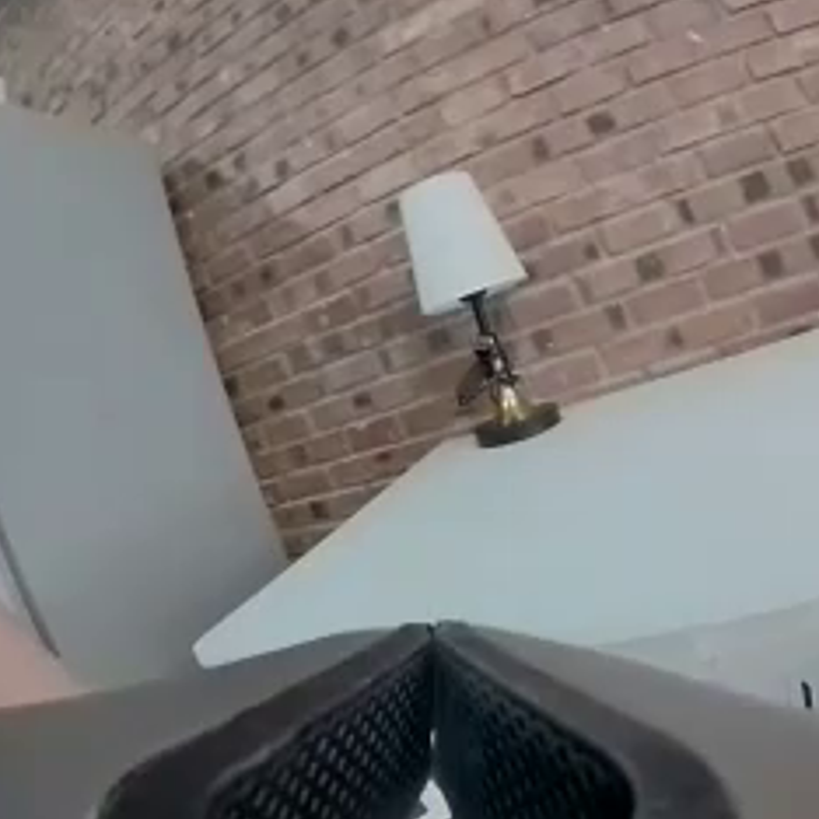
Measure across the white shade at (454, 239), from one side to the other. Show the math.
Real span ≈ 12.9 cm
Opposite edges: (410, 256), (495, 224)
Apparent span = √((495 − 410)² + (256 − 224)²) = 91 px
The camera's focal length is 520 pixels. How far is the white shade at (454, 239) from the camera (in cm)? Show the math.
Distance from the camera = focal length × real span ÷ apparent span = 520 × 12.9 ÷ 91 = 73.7 cm
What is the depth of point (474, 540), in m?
0.442
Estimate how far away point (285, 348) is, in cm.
103.0
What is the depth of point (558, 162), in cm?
80.9
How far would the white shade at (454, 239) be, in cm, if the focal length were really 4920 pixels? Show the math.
Distance from the camera = focal length × real span ÷ apparent span = 4920 × 12.9 ÷ 91 = 697.5 cm
